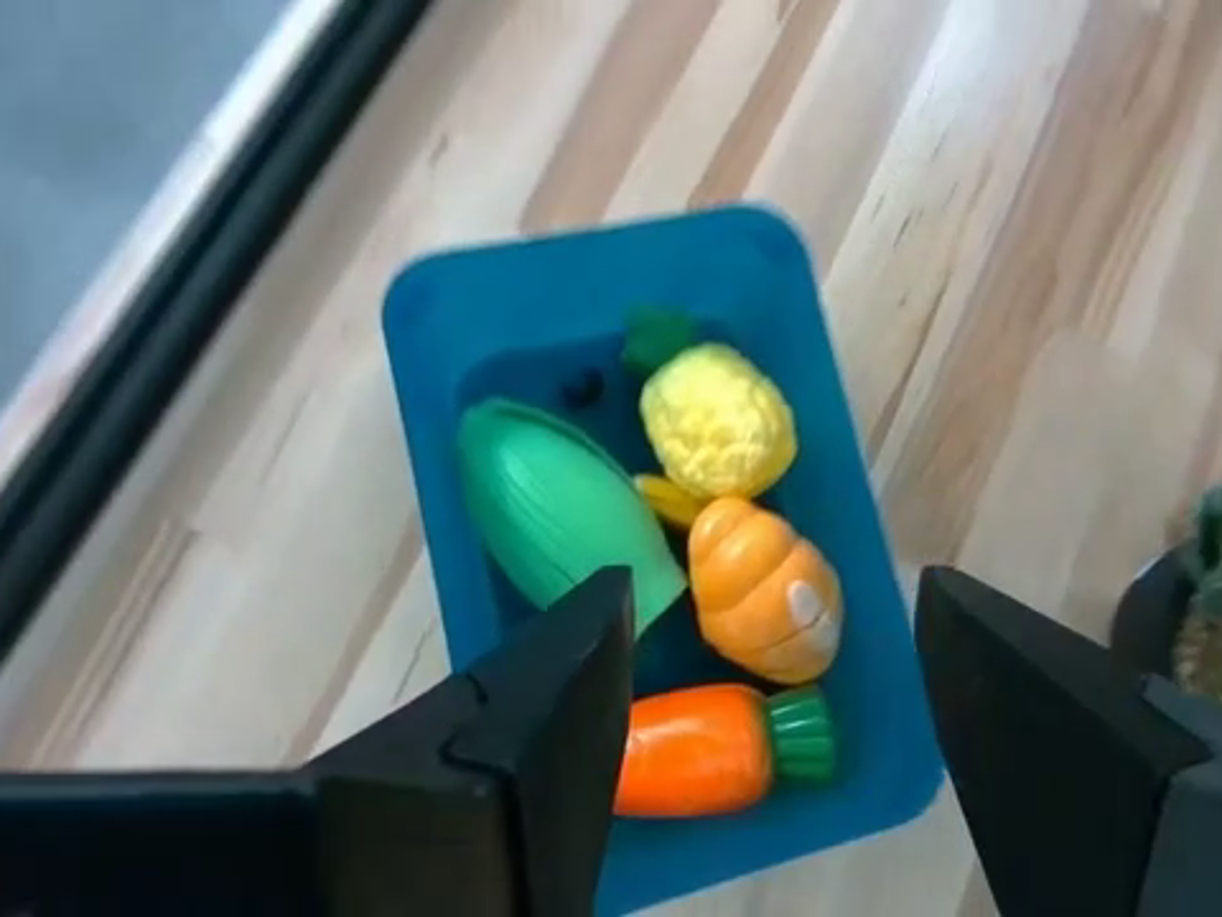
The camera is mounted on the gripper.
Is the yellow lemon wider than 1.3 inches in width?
Yes
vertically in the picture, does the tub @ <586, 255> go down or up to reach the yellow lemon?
Down
